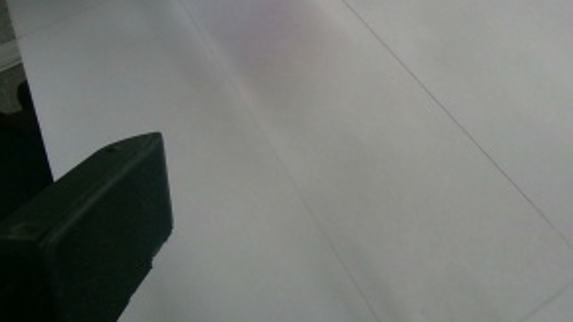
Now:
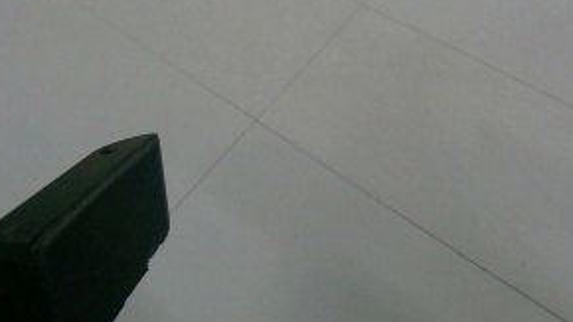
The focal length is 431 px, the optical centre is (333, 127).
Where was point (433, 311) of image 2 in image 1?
out of view
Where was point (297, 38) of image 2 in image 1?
[497, 284]
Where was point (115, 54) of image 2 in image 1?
[284, 217]
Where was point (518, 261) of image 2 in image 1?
out of view
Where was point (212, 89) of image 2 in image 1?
[380, 318]
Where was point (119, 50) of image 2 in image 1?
[290, 214]
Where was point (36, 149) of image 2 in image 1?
[177, 313]
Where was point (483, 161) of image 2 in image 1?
out of view
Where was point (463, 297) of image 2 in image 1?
out of view
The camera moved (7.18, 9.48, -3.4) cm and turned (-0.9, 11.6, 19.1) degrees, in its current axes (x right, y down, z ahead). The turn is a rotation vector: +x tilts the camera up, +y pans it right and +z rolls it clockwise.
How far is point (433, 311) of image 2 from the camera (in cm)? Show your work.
Same point in image 1: out of view, so can't triangulate
Estimated depth ≈ 16.8 cm
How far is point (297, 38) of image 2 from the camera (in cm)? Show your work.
Same point in image 1: (497, 284)
Lens distortion: small
Without the rotation = (497, 284) rotated by (0.9, -11.6, -19.1) degrees = (442, 223)
Parallax in y = 223 - 38 = 185 px
Pixels from centre = 223 - 127 = 96 px
Depth = (focal length · move down - pixels from centre · move ahead) / parallax = (431 · 9.48 - 96 · (-3.4)) / 185 = (4085.88 - (-326.4)) / 185 = 4412.28 / 185 = 23.9 cm
